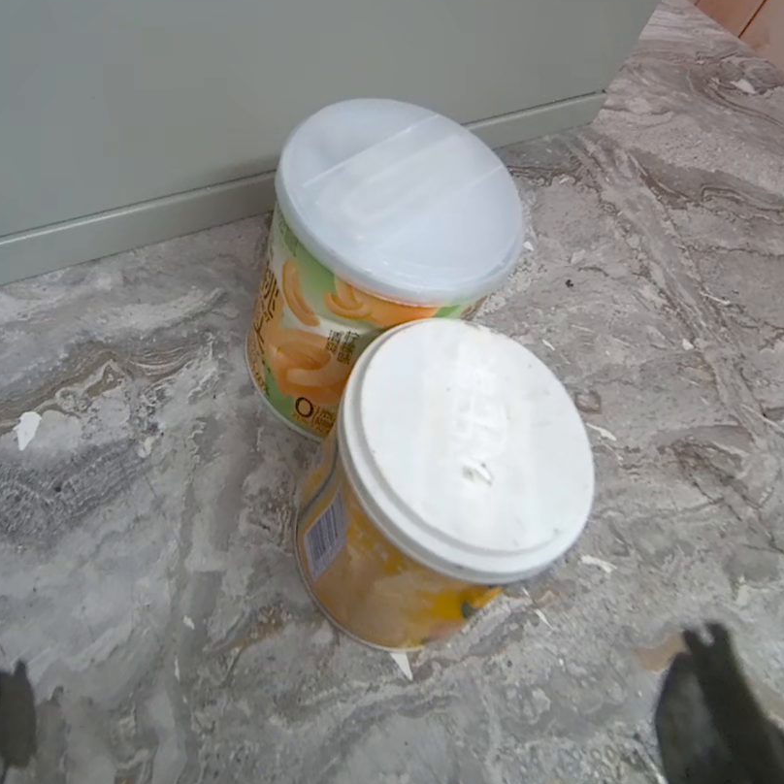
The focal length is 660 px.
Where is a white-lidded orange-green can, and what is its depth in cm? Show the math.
Position in the image: (399, 221)
Edges: (279, 160), (417, 320)
Size in pixels = √((417 - 279)² + (320 - 160)²) = 211 px
Physical size ≈ 5.7 cm
Distance = focal length · physical size / size in pixels = 660 · 5.7 / 211 = 17.8 cm
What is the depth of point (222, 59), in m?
0.227
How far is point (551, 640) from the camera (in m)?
0.213
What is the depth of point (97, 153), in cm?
22.6
